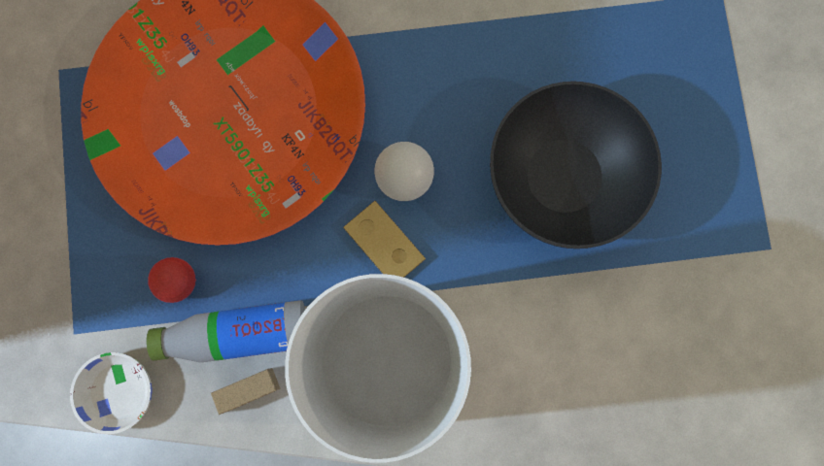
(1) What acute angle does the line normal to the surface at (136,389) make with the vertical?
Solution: approx. 0°
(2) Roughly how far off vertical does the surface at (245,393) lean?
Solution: approx. 90°
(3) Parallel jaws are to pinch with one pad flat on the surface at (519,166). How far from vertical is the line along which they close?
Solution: approx. 35°
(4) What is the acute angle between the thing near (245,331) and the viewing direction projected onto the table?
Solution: approx. 81°
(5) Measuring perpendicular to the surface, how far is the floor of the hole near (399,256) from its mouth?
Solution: approx. 0.5 centimetres
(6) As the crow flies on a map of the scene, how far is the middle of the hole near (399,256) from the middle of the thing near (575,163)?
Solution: approx. 18.2 centimetres
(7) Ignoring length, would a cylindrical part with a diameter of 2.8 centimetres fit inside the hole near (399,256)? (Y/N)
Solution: N
